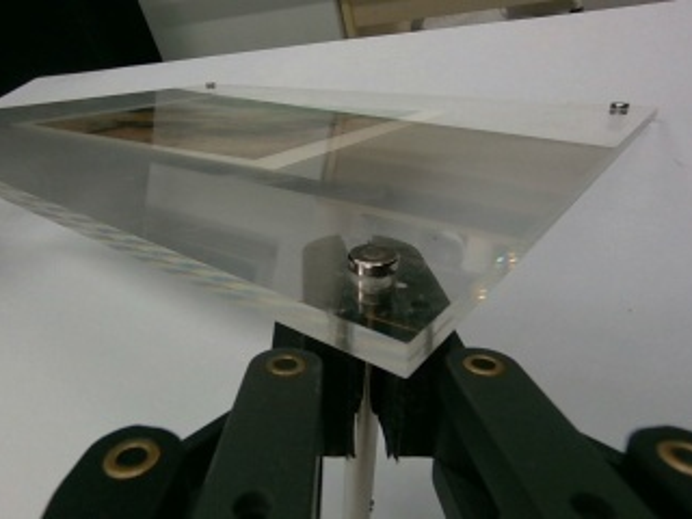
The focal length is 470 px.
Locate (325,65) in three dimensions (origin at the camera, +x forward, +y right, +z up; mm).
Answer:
(392, -18, 162)

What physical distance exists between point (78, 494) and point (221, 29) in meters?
1.828

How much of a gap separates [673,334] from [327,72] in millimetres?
311

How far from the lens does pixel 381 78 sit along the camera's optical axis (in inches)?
13.63

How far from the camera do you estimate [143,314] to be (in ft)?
0.676

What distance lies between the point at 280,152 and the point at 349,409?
0.161 meters

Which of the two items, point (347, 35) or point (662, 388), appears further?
point (347, 35)

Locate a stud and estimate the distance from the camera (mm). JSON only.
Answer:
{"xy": [373, 262], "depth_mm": 83}

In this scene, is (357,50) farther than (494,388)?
Yes

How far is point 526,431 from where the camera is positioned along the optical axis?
0.193 ft

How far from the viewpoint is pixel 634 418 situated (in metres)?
0.134

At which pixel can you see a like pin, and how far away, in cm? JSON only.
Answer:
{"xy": [357, 463], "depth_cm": 8.5}

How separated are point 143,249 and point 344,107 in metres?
0.250

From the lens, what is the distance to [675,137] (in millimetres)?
224

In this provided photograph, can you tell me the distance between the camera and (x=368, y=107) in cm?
31.1

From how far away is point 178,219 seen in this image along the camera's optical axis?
124 millimetres

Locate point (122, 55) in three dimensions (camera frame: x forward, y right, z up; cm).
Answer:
(128.9, -63.6, 58.2)

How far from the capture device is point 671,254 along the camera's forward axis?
0.174 meters
